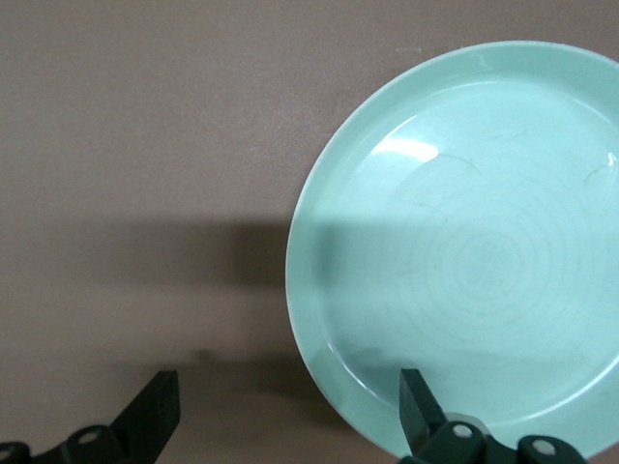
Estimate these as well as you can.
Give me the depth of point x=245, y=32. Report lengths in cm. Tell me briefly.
15.5 cm.

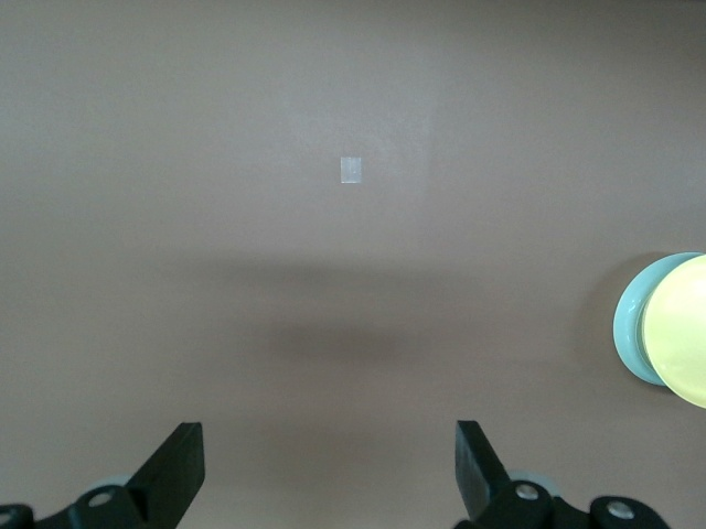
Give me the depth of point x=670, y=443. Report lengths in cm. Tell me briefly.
57.8 cm.

